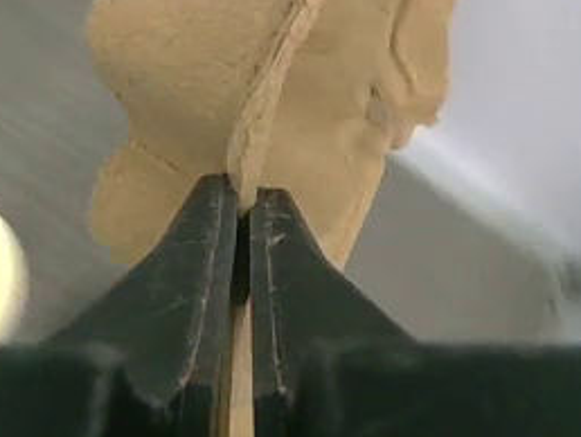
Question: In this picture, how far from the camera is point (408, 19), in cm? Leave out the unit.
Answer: 17.3

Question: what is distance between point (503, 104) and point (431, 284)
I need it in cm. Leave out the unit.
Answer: 15.2

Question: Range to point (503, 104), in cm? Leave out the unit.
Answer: 68.4

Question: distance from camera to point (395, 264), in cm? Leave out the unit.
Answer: 69.9

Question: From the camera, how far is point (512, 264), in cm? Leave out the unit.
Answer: 76.4

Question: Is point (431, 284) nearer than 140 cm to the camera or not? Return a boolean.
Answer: True

